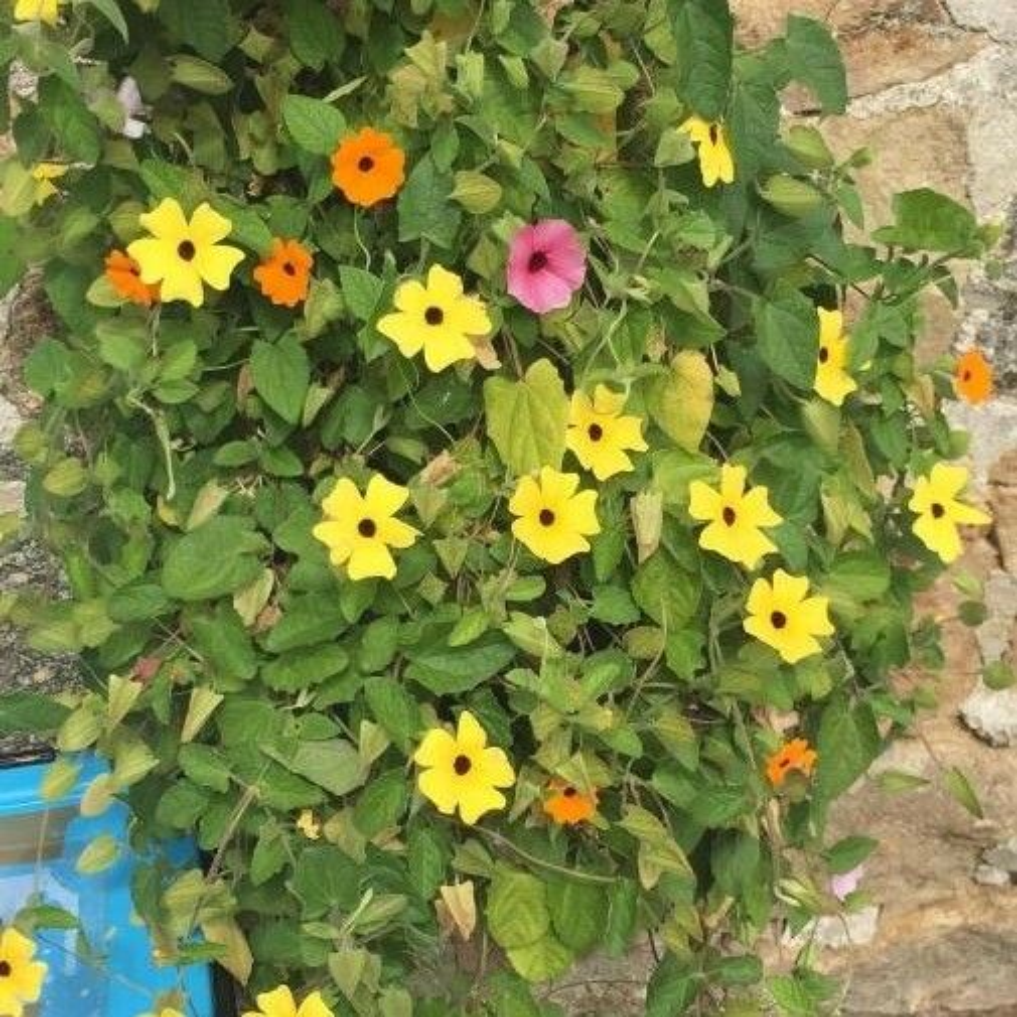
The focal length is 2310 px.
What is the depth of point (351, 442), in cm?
98.6
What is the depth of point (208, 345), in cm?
97.6
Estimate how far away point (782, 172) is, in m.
1.012
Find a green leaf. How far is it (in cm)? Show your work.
Pixel: (931, 224)
Opposite edges: (895, 216), (981, 236)
Size in pixels = √((981 - 895)² + (236 - 216)²) = 88 px
Physical size ≈ 4.0 cm
Distance from the camera = focal length · physical size / size in pixels = 2310 · 4.0 / 88 = 105.0 cm
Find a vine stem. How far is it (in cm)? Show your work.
Pixel: (546, 864)
Opposite edges: (478, 830), (613, 883)
Size in pixels = √((613 - 478)² + (883 - 830)²) = 145 px
Physical size ≈ 6.4 cm
Distance from the camera = focal length · physical size / size in pixels = 2310 · 6.4 / 145 = 102.0 cm
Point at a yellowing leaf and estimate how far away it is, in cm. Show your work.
Pixel: (683, 399)
Opposite edges: (679, 444), (687, 351)
Size in pixels = √((687 - 679)² + (444 - 351)²) = 93 px
Physical size ≈ 4.0 cm
Distance from the camera = focal length · physical size / size in pixels = 2310 · 4.0 / 93 = 99.4 cm
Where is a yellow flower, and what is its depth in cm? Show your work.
Pixel: (462, 770)
Opposite edges: (433, 728), (492, 810)
Size in pixels = √((492 - 433)² + (810 - 728)²) = 101 px
Physical size ≈ 4.3 cm
Distance from the camera = focal length · physical size / size in pixels = 2310 · 4.3 / 101 = 98.3 cm
